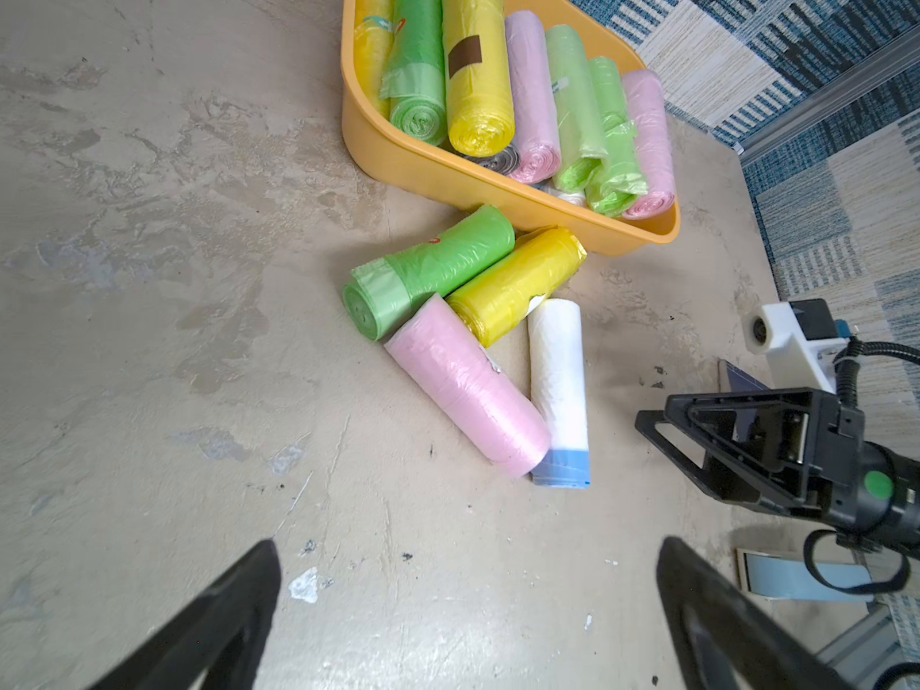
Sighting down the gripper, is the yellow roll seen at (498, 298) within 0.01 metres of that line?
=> No
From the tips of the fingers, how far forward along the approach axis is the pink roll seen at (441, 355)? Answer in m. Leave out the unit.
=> 0.160
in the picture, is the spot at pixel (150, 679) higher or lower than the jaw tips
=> Lower
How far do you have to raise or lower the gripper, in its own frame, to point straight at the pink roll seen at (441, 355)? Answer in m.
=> down 0.039
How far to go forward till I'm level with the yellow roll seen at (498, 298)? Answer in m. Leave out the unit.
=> 0.212
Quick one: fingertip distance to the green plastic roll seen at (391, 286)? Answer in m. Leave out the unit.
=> 0.190
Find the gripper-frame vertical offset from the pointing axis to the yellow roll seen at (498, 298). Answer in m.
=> down 0.021
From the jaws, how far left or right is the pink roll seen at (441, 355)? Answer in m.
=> left 0.020
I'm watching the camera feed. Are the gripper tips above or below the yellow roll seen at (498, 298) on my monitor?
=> Below
